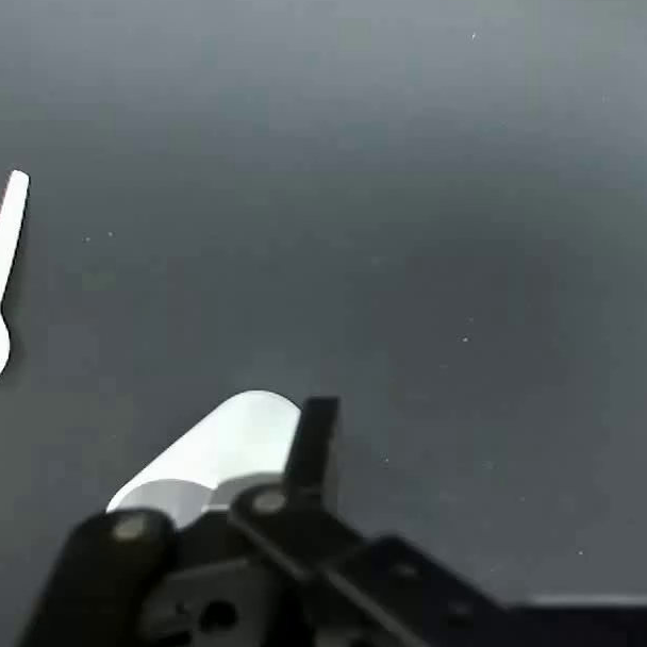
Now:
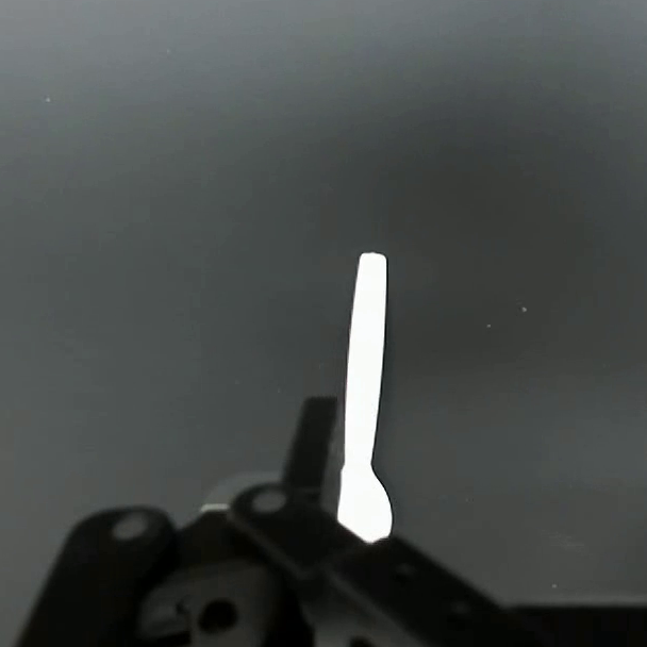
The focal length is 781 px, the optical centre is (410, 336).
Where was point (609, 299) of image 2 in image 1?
[159, 240]
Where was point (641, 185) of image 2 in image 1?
[183, 170]
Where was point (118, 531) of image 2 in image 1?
on the gripper
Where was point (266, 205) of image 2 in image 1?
out of view
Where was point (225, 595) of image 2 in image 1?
on the gripper
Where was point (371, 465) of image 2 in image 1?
[0, 315]
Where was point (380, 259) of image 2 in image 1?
[20, 175]
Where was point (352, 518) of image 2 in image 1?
out of view
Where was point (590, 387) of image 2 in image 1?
[143, 297]
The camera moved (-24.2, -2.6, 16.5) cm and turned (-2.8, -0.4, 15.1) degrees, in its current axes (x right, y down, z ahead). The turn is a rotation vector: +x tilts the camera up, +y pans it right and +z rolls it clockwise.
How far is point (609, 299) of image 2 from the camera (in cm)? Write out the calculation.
Same point in image 1: (159, 240)
Lens distortion: small
Without the rotation = (159, 240) rotated by (2.8, 0.4, -15.1) degrees = (142, 270)
Disparity in x = 142 - 609 = -467 px
Pixels from centre = 142 - 410 = -268 px
Depth = (focal length · move right - pixels from centre · move ahead) / disparity = (781 · (-24.2) - (-268) · 16.5) / (-467) = (-18900.2 - (-4422)) / (-467) = -14478.2 / (-467) = 31.0 cm
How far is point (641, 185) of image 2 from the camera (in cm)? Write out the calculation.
Same point in image 1: (183, 170)
Lens distortion: small
Without the rotation = (183, 170) rotated by (2.8, 0.4, -15.1) degrees = (146, 196)
Disparity in x = 146 - 641 = -495 px
Pixels from centre = 146 - 410 = -264 px
Depth = (focal length · move right - pixels from centre · move ahead) / disparity = (781 · (-24.2) - (-264) · 16.5) / (-495) = (-18900.2 - (-4356)) / (-495) = -14544.2 / (-495) = 29.4 cm
